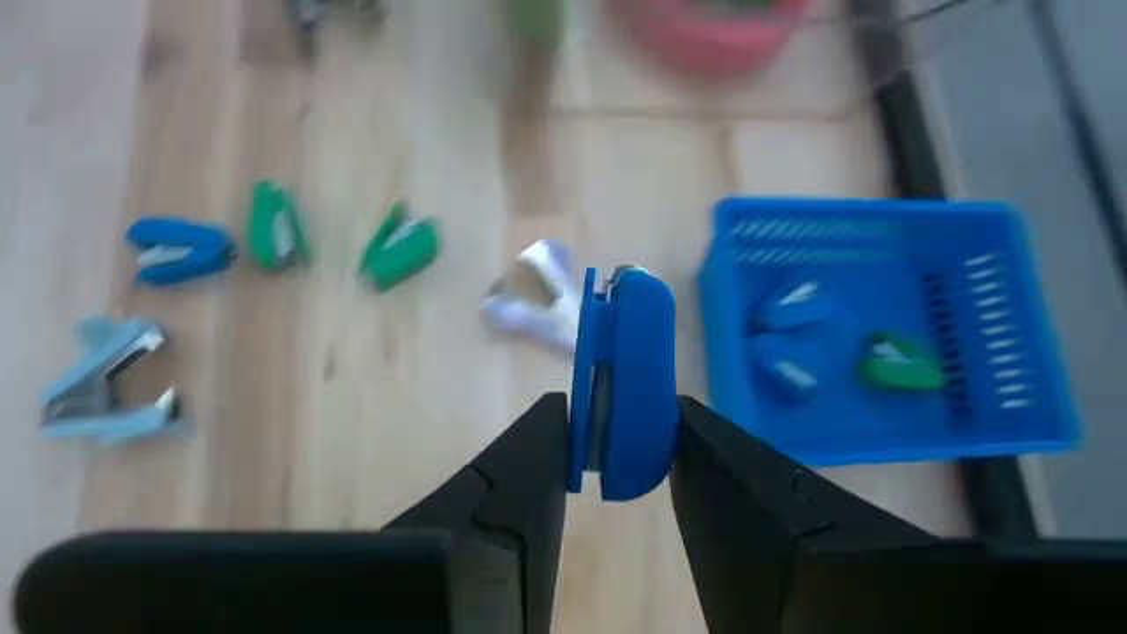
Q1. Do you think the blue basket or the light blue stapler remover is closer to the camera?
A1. light blue stapler remover

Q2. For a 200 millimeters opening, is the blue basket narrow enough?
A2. Yes.

